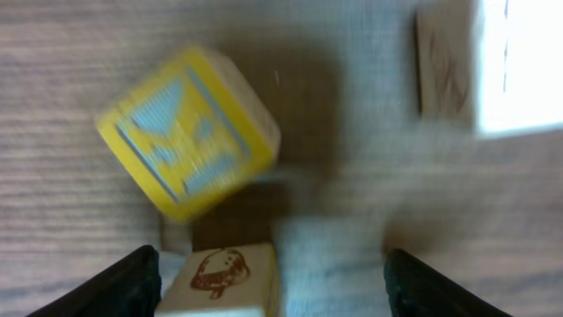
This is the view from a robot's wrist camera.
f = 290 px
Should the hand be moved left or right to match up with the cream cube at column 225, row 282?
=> left
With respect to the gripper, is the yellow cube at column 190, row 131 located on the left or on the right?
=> left
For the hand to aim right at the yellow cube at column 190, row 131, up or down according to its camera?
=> up
